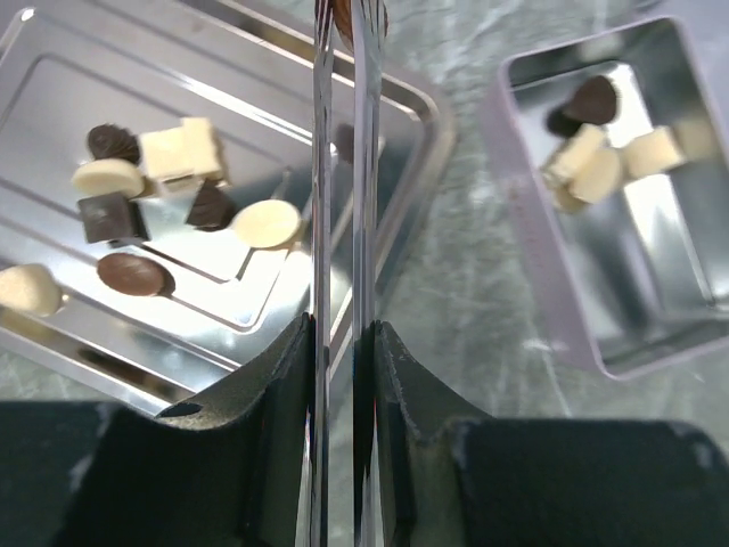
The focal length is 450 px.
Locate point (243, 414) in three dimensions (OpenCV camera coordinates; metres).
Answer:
(-0.019, 0.022, 0.071)

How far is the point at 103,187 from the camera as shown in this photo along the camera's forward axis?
26.1 centimetres

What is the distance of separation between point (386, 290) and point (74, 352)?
0.192m

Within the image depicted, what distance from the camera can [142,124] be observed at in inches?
11.10

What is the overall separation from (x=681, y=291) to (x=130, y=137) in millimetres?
370

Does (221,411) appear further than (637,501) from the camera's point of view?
Yes

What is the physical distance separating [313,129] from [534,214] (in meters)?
0.147

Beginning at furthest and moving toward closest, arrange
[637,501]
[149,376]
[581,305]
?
[149,376], [581,305], [637,501]

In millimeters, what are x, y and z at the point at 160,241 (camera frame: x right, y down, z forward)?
(-127, -22, 278)

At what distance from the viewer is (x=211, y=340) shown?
27.6cm

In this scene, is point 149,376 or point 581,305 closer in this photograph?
point 581,305

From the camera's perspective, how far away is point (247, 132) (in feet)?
0.938

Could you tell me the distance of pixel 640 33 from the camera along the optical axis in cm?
27.0

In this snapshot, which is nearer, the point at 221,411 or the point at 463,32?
the point at 221,411

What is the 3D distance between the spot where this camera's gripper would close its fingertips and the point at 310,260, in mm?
139

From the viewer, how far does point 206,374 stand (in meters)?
0.274

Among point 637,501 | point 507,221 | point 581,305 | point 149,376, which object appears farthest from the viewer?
point 507,221

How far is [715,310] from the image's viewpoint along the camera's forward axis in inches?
11.46

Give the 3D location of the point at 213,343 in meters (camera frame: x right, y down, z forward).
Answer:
(-0.092, 0.042, 0.276)

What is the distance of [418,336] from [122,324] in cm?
18.4

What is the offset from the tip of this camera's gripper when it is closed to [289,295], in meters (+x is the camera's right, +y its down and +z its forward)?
(-0.040, -0.006, 0.131)

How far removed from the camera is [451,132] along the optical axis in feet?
0.938

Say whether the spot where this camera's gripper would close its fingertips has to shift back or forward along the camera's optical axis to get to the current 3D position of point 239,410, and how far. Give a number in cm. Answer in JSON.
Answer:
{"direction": "back", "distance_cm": 7.5}

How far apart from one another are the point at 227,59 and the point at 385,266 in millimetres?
169

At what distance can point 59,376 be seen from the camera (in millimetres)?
269

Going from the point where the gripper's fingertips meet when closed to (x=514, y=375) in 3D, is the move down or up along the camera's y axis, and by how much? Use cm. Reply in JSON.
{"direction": "down", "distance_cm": 4.6}

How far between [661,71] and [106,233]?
1.163 feet
